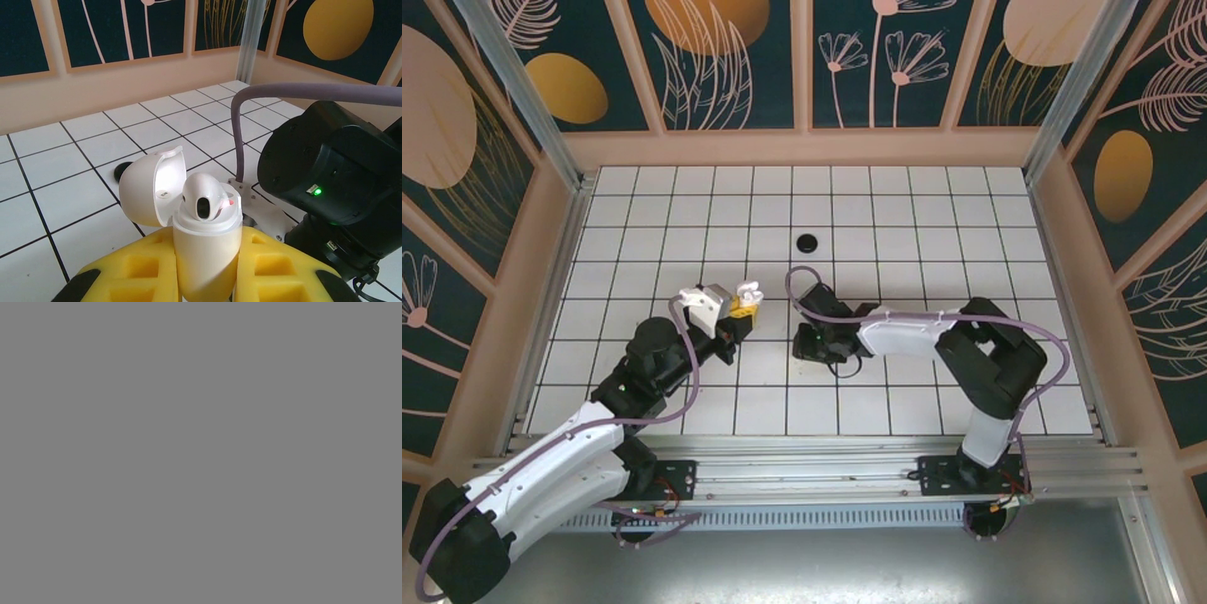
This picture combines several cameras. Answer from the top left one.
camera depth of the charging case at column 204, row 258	6.9 centimetres
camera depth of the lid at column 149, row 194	7.0 centimetres
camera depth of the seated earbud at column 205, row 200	6.8 centimetres
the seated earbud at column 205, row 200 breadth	1.3 centimetres
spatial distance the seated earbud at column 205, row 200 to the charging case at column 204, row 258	1.6 centimetres
